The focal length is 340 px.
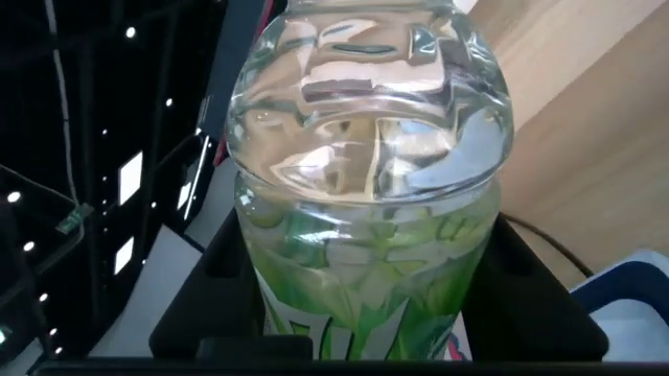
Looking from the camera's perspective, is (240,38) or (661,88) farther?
(240,38)

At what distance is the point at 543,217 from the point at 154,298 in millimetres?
748

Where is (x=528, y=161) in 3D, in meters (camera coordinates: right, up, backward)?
(0.228, 0.028, -0.394)

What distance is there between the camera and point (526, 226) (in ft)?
1.12

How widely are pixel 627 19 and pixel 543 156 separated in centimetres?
15.1

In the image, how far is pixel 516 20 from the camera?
361 mm

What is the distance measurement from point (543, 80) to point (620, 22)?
0.266ft

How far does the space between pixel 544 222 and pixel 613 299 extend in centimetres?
18.0

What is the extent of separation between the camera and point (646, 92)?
0.29 m

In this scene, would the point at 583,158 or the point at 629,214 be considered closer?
the point at 629,214

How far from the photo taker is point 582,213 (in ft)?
0.95

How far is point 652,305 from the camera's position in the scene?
0.14 metres

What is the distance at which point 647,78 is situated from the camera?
0.30m

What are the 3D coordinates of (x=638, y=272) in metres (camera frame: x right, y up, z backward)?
(0.141, -0.040, -0.156)

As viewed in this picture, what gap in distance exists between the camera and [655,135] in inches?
10.46

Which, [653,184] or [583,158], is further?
[583,158]

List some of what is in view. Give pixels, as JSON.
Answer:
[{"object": "bottle", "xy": [366, 209]}]

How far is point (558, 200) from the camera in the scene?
32.3 centimetres
